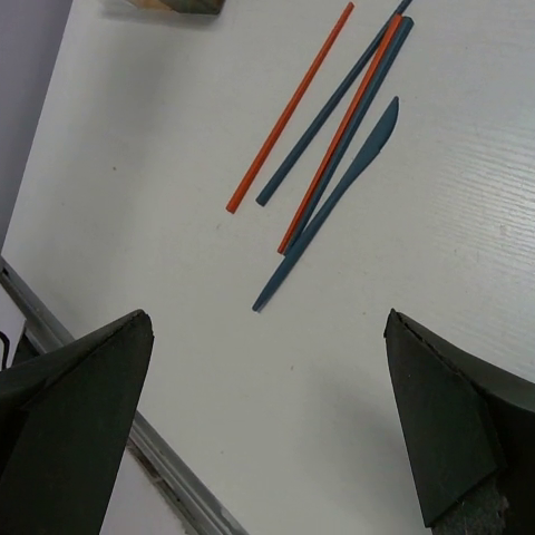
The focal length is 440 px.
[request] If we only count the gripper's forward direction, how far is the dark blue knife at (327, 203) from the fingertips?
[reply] 160 millimeters
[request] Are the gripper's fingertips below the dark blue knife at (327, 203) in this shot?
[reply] yes
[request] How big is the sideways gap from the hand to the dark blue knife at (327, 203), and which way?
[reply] 35 millimeters right
